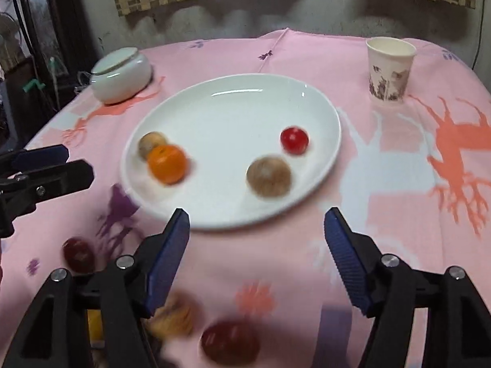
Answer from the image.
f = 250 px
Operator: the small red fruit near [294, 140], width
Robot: 3.1 centimeters.
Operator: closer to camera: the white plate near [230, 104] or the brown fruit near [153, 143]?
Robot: The brown fruit.
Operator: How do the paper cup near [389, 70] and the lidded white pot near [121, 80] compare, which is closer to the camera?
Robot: The paper cup.
